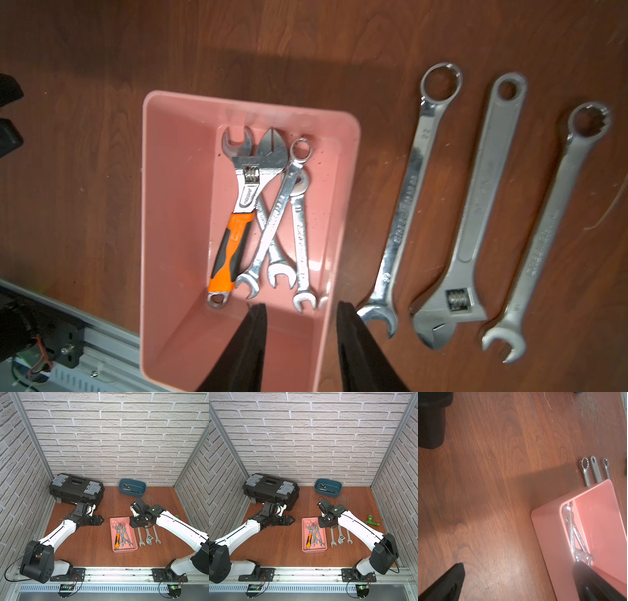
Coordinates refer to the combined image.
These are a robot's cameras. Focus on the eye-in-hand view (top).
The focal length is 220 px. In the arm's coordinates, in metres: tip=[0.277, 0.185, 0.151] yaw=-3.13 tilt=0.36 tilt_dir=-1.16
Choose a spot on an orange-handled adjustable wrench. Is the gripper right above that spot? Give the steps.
Orange-handled adjustable wrench: pixel (234, 237)
Going straight down, the gripper lands at: (327, 229)
Error right in the image: about -0.100 m
Error up in the image: about -0.012 m
Image right, in the arm's axes = (cos(yaw), sin(yaw)) = (cos(-3.13), sin(-3.13)) = (-1.000, -0.012)
Image up, in the arm's axes = (-sin(yaw), cos(yaw)) = (0.012, -1.000)
Move = error right * image right + error up * image up = -0.100 * (-1.000, -0.012) + (-0.012) * (0.012, -1.000) = (0.100, 0.013) m
Target = tip + move = (0.277, 0.185) + (0.100, 0.013) = (0.377, 0.198) m
Distance to move = sqrt(0.100^2 + 0.013^2) = 0.101 m
Lined up (within 0.02 m)? 0.101 >= 0.02, so no
